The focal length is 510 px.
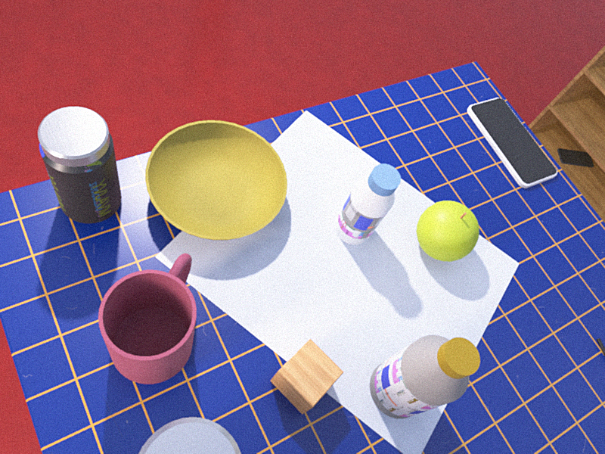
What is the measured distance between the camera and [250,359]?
498mm

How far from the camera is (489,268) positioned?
61.0cm

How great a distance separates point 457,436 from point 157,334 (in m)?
0.310

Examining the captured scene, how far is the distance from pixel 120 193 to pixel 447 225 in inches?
13.58

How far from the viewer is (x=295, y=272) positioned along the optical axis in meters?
0.551

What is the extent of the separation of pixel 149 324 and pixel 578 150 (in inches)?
82.24

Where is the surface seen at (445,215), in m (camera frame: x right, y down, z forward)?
(0.155, -0.013, 0.555)

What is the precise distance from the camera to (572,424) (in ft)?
1.778

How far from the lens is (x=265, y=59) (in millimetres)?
1972

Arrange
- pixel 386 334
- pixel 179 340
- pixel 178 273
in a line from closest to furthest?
pixel 178 273
pixel 179 340
pixel 386 334

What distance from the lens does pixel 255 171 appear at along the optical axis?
587 mm

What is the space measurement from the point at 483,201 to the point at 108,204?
1.473 feet

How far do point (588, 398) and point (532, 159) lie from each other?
312mm

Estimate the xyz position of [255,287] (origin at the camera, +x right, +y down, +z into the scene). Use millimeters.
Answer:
(-48, 63, 533)

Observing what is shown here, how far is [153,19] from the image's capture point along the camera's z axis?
6.364 ft

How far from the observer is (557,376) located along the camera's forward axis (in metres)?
0.564

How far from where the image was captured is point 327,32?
2.120 meters

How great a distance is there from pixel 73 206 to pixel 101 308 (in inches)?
5.39

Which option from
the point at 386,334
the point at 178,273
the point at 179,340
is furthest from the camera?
the point at 386,334

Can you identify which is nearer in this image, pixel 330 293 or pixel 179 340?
pixel 179 340

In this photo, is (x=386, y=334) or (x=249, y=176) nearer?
(x=386, y=334)

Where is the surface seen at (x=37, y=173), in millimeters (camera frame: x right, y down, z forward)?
(-797, -160, 1545)

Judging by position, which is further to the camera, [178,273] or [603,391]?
[603,391]
